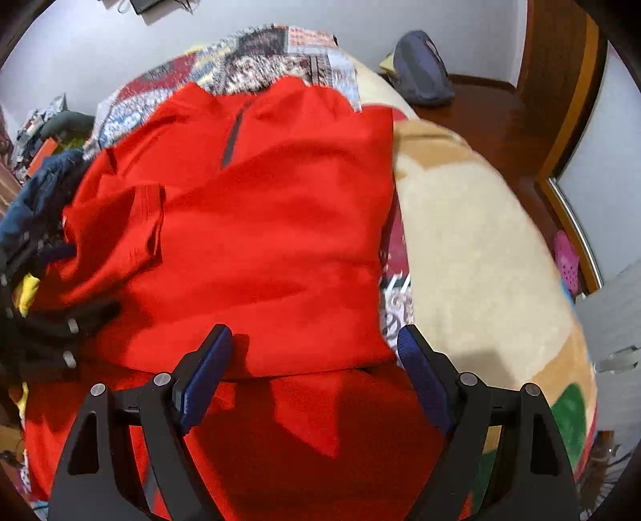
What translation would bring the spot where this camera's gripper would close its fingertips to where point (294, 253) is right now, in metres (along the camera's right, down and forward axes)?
(-0.013, -0.044, 0.022)

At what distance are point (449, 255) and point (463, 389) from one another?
0.12 meters

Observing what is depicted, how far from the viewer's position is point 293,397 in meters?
0.11

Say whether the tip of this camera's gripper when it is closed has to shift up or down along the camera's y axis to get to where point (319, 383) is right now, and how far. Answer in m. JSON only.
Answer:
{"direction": "down", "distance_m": 0.023}

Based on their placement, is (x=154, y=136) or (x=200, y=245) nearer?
(x=200, y=245)

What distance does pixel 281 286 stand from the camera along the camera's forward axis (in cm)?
14.6

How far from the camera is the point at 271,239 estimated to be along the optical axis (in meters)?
0.16

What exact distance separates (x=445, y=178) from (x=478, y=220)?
5.0 cm

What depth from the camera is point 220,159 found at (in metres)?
0.24

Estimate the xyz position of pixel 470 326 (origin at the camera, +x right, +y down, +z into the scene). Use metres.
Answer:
(0.103, 0.039, 0.133)

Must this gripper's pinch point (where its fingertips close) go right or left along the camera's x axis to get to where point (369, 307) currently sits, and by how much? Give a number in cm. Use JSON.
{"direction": "right", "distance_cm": 3.1}

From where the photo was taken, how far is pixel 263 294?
14.7cm

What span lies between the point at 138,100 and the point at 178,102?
0.38 m

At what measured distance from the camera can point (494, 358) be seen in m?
0.12

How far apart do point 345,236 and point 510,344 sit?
135mm

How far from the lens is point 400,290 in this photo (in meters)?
0.16

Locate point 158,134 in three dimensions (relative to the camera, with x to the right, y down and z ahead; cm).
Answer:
(-21.6, -18.3, 26.0)

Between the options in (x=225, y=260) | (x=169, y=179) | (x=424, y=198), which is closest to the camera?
(x=225, y=260)

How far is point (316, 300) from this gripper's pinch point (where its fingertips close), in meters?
0.02

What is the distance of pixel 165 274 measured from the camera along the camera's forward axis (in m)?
0.16

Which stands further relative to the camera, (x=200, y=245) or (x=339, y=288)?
(x=200, y=245)

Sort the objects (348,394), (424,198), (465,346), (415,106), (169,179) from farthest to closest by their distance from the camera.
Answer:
(415,106)
(169,179)
(424,198)
(465,346)
(348,394)

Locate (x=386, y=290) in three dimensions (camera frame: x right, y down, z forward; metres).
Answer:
(0.050, 0.017, 0.162)

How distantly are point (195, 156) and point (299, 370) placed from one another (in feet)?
0.83

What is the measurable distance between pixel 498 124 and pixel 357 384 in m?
1.53

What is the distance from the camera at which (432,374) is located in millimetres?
74
